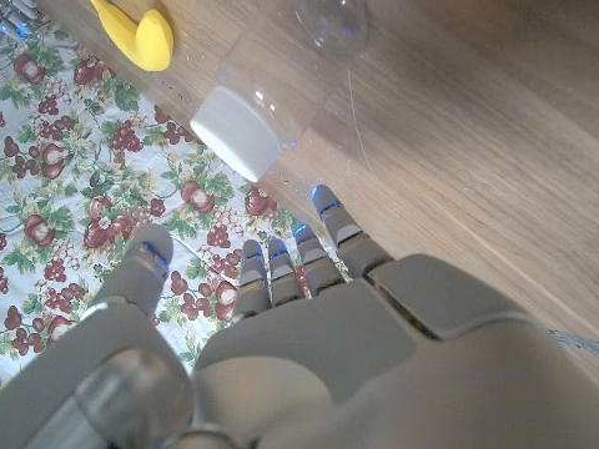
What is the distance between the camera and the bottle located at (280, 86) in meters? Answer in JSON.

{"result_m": 0.112}

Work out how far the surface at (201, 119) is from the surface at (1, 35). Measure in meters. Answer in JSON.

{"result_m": 1.125}

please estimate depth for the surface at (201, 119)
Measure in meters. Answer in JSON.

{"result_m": 0.108}

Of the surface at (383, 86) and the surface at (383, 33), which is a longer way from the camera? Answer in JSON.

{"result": "surface at (383, 86)"}

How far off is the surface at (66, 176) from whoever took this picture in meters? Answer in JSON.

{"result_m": 0.698}

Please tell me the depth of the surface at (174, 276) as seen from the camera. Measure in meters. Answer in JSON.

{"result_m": 0.670}

